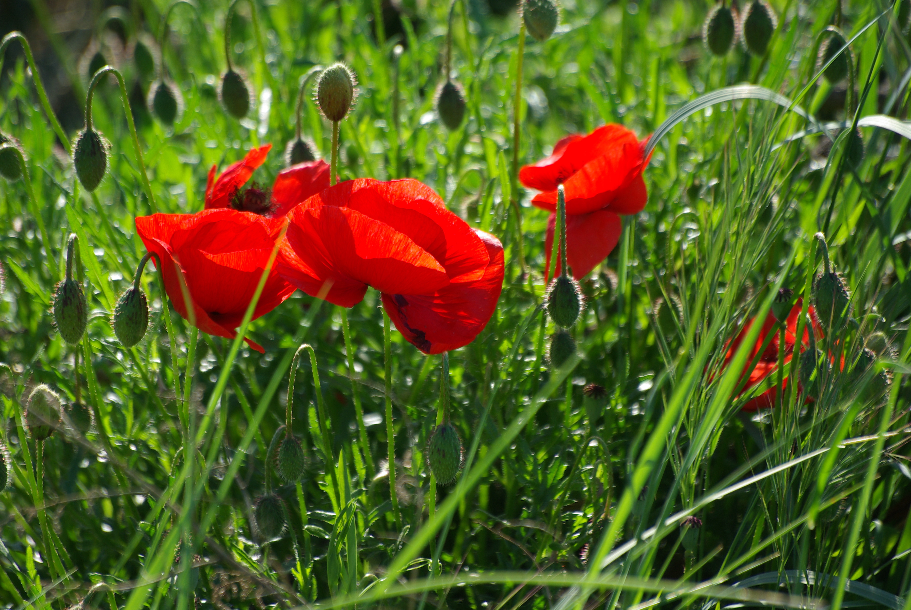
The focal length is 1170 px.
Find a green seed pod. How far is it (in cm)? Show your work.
Location: (70, 311)
Edge pixels: (67, 280), (73, 345)
Apparent size = √((73 − 67)² + (345 − 280)²) = 65 px
Physical size ≈ 1.9 cm
Depth = focal length × physical size ÷ apparent size = 1170 × 1.9 ÷ 65 = 34.2 cm
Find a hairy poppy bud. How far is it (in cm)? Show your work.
Location: (445, 453)
Edge pixels: (445, 421), (445, 484)
Apparent size = 484 − 421 = 63 px
Physical size ≈ 1.8 cm
Depth = focal length × physical size ÷ apparent size = 1170 × 1.8 ÷ 63 = 33.4 cm
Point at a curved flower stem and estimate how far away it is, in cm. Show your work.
Location: (390, 413)
Edge pixels: (384, 309), (397, 528)
Apparent size = √((397 − 384)² + (528 − 309)²) = 219 px
Physical size ≈ 6.8 cm
Depth = focal length × physical size ÷ apparent size = 1170 × 6.8 ÷ 219 = 36.3 cm
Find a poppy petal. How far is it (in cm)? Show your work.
Location: (450, 307)
Edge pixels: (405, 337), (502, 272)
Apparent size = √((502 − 405)² + (337 − 272)²) = 117 px
Physical size ≈ 3.5 cm
Depth = focal length × physical size ÷ apparent size = 1170 × 3.5 ÷ 117 = 35.0 cm
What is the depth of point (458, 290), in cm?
35.9
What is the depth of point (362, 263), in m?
0.339
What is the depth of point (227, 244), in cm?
35.3
